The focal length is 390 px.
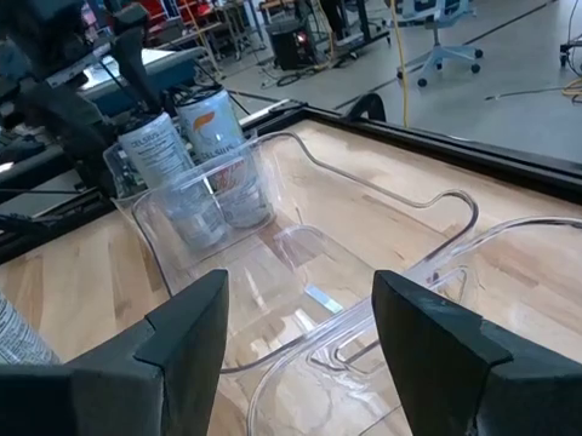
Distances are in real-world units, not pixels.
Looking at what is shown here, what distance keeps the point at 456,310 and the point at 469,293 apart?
0.24 meters

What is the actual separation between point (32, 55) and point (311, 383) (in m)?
0.38

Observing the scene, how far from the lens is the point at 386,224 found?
398 millimetres

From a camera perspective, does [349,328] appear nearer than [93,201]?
Yes

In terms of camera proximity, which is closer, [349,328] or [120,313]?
[349,328]

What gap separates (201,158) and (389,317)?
35.0 cm

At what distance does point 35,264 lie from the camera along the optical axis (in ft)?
1.84

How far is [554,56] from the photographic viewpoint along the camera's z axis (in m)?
3.04

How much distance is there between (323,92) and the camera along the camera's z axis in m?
3.87

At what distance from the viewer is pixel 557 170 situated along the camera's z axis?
367 mm

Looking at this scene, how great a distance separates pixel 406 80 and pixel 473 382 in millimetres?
3840

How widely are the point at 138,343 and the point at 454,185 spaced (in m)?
0.41

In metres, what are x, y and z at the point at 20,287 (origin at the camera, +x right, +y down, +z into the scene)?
(-0.373, 0.096, 0.513)

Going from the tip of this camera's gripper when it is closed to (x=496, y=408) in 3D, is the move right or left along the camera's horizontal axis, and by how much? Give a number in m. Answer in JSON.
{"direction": "right", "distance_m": 0.029}

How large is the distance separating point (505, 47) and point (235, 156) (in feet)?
12.84

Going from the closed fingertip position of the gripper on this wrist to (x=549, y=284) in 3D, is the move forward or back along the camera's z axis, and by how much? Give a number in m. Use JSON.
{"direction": "forward", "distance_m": 0.178}

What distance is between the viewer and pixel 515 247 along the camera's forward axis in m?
0.33

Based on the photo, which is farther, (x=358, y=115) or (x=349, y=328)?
(x=358, y=115)

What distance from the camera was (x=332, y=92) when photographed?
3781mm

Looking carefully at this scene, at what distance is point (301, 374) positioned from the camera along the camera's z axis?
277mm

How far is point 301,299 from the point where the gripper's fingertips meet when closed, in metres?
0.24

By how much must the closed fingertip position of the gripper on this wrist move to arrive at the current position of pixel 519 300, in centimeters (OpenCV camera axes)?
(15.4, 3.8, 17.3)

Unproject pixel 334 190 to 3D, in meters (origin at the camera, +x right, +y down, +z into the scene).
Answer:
(0.051, -0.033, 0.485)

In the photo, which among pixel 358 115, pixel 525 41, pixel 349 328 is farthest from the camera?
pixel 525 41

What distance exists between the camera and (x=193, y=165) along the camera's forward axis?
1.350 ft

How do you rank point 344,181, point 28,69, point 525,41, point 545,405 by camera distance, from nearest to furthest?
point 545,405, point 28,69, point 344,181, point 525,41

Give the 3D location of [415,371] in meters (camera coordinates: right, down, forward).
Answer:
(0.027, 0.033, 0.086)
